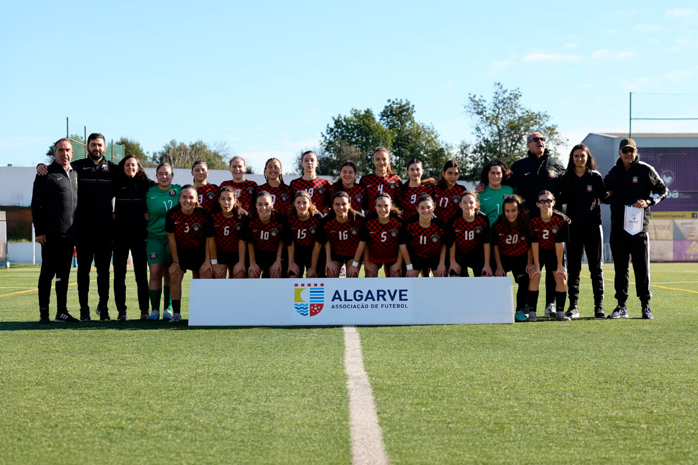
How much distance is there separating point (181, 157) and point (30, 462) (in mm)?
66302

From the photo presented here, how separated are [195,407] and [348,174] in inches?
190

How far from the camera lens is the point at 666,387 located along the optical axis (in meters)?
4.16

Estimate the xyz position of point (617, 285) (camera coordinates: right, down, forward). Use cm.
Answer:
(311, 62, 812)

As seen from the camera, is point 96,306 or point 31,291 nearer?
point 96,306

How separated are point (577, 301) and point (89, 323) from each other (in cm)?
550

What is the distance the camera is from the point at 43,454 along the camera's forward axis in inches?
115

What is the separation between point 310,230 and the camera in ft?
25.6

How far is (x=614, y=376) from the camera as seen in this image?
4.46 meters

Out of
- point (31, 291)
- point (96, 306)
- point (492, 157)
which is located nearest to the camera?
point (96, 306)

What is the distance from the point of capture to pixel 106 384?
423 cm

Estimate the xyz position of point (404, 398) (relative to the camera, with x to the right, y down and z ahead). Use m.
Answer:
(0.30, 0.91, 3.85)

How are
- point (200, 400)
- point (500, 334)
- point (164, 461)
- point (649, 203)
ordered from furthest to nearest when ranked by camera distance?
point (649, 203) → point (500, 334) → point (200, 400) → point (164, 461)

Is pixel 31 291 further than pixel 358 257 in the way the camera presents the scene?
Yes

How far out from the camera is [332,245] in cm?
782

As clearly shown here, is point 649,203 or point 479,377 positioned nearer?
point 479,377

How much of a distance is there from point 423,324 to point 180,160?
204 feet

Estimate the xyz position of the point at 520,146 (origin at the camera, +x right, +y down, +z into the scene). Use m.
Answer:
(12.55, -6.34, 51.53)

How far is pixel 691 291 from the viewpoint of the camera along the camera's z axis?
11.7 meters

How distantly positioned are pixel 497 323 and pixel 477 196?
1628mm

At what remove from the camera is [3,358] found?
5184 mm

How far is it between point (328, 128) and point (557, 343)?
204 ft

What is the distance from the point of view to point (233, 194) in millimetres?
7734
